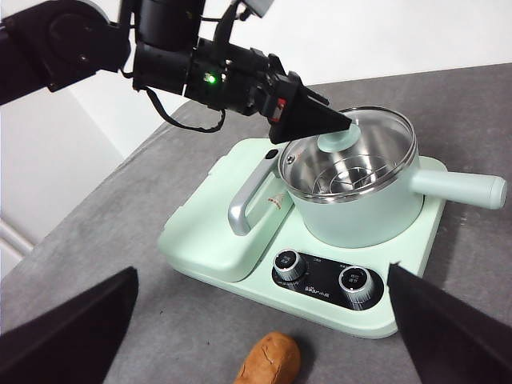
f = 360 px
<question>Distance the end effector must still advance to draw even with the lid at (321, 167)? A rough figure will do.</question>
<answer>337 mm</answer>
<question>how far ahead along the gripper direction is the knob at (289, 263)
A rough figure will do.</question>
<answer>260 mm</answer>
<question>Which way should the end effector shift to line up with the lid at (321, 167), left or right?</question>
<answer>right</answer>
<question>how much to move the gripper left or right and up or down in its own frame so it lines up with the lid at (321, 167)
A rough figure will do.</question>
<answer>75 mm to the right / 67 mm down</answer>
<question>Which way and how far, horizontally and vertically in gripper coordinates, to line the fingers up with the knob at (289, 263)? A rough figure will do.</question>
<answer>31 mm to the right / 161 mm down</answer>
